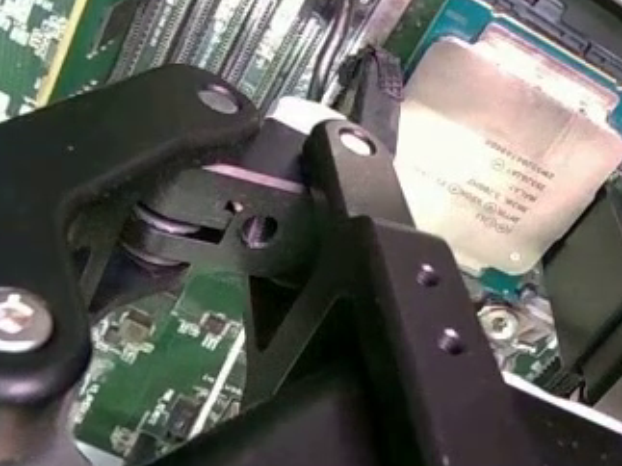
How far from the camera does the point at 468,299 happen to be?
0.09 meters

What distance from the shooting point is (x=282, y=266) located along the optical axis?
11.5 cm

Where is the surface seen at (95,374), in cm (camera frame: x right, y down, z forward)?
(-5.7, 3.8, 21.6)

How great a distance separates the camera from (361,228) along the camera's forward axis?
9.3cm

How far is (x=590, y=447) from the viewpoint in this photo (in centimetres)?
8.6

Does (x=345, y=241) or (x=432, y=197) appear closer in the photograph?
(x=345, y=241)

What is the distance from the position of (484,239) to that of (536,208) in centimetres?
1.3

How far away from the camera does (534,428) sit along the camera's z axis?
0.08m

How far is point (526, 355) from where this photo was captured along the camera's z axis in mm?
184

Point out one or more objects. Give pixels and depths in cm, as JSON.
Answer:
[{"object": "cpu", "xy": [518, 151], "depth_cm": 14.4}]

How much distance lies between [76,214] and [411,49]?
0.08 m

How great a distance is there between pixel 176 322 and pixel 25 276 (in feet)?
0.42

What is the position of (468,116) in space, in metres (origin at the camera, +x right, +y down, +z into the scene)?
(0.030, -0.022, 0.142)

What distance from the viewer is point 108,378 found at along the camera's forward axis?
216 mm

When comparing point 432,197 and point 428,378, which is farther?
point 432,197

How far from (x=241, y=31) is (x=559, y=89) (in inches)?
2.46

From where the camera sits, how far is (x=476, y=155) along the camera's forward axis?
14.6 centimetres

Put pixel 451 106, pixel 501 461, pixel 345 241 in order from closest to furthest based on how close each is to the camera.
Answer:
1. pixel 501 461
2. pixel 345 241
3. pixel 451 106
